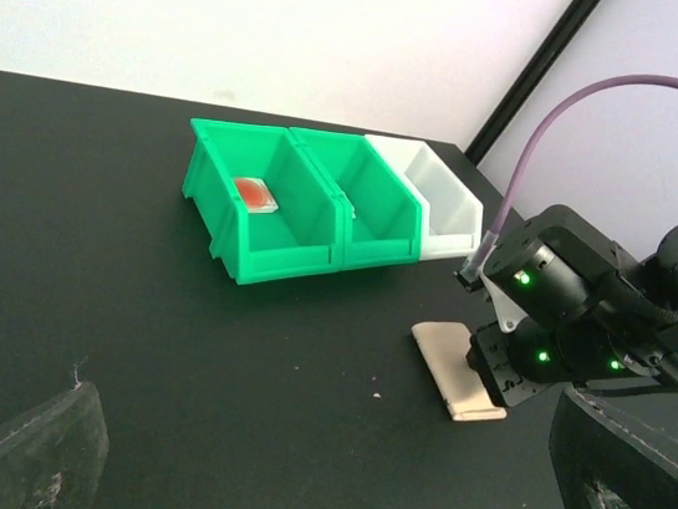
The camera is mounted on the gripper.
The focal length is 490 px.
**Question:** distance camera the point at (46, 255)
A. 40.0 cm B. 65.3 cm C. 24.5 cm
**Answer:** A

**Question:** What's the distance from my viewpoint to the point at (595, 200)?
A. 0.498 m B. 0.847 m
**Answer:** B

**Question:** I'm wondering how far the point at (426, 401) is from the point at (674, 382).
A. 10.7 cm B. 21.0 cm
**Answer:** B

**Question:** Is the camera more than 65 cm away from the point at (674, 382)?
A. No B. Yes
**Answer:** A

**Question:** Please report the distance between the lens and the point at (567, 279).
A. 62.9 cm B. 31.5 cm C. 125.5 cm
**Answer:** B

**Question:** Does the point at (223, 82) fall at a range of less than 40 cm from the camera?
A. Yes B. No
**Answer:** B

